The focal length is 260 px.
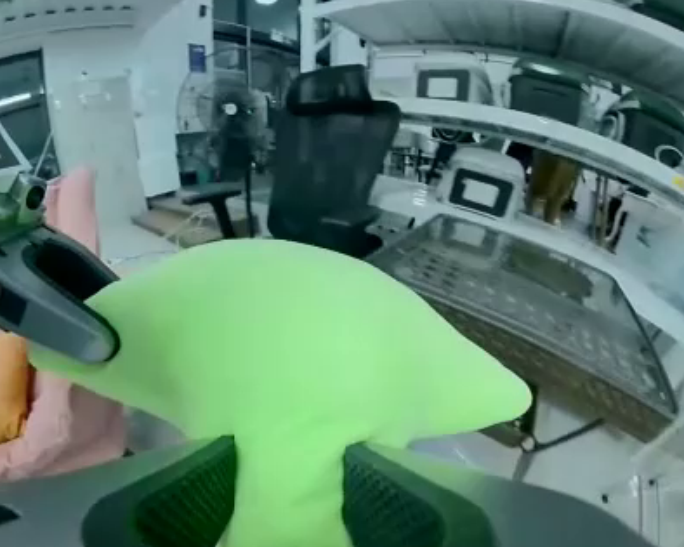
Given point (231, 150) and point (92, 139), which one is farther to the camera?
point (231, 150)

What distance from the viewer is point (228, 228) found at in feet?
3.264

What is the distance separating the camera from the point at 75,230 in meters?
0.494

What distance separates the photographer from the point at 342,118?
0.926 meters

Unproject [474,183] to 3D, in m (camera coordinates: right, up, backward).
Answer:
(0.516, 0.354, -0.988)

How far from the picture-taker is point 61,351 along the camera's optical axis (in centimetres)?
9.0

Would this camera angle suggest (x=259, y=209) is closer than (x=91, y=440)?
No

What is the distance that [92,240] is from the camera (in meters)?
0.501

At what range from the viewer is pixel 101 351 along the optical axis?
0.104 metres

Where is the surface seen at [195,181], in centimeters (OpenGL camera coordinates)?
(-205.9, 140.1, -339.0)

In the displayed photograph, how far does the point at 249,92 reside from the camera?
12.280 feet

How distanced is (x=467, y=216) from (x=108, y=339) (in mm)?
1109

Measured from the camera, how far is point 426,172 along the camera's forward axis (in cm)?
177.9

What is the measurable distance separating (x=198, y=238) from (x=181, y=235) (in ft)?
0.861

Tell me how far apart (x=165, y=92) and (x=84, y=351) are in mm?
4148

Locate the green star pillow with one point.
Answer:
[292,398]

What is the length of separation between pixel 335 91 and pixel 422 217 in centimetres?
56.6

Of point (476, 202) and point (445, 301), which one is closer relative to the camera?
point (445, 301)
